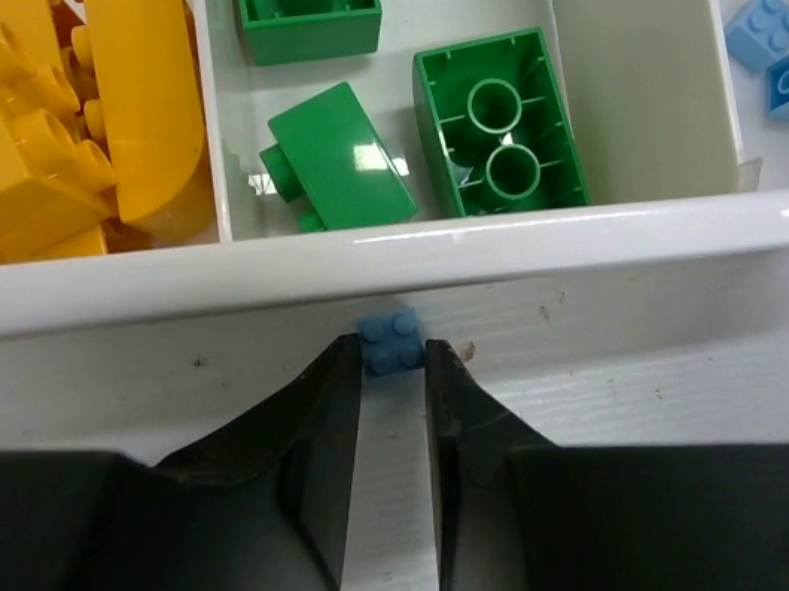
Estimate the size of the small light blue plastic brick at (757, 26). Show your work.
Actual size ≈ 1.8 cm
Endpoints: (740, 11), (786, 53)
Apparent size = √((786 - 740)² + (53 - 11)²) = 62 px
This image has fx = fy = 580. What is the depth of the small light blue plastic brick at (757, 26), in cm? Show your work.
Distance from the camera = focal length × actual size / apparent size = 580 × 1.8 / 62 = 16.8 cm
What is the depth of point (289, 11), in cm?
13.6
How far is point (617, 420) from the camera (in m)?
0.163
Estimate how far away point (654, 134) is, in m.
0.120
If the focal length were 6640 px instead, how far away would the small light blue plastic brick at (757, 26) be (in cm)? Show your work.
Distance from the camera = focal length × actual size / apparent size = 6640 × 1.8 / 62 = 192.8 cm
